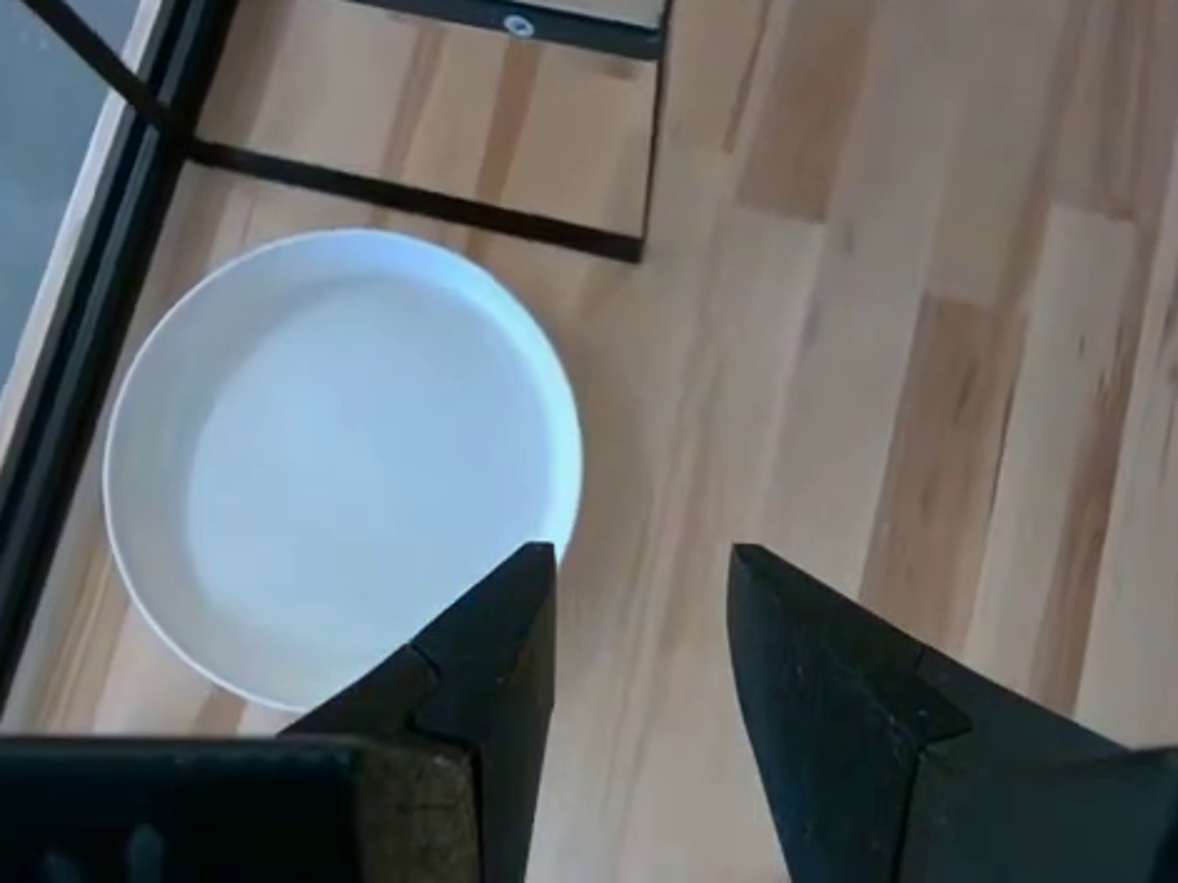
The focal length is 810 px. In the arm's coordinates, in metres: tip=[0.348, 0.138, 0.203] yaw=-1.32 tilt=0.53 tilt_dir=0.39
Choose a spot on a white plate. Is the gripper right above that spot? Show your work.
White plate: pixel (343, 457)
Spot straight below the gripper: (649, 585)
Offset right in the picture ≈ -0.125 m
Offset up in the picture ≈ 0.052 m
Picture right, in the arm's axes = (cos(yaw), sin(yaw)) = (cos(-1.32), sin(-1.32)) = (0.248, -0.969)
Picture up, in the arm's axes = (-sin(yaw), cos(yaw)) = (0.969, 0.248)
Move = offset right · picture right + offset up · picture up = -0.125 · (0.248, -0.969) + 0.052 · (0.969, 0.248) = (0.019, 0.134) m
Goal = tip + move = (0.348, 0.138) + (0.019, 0.134) = (0.367, 0.272) m
Length of the move = √(0.019² + 0.134²) = 0.135 m
Lined up (within 0.02 m)? 0.135 ≥ 0.02, so no
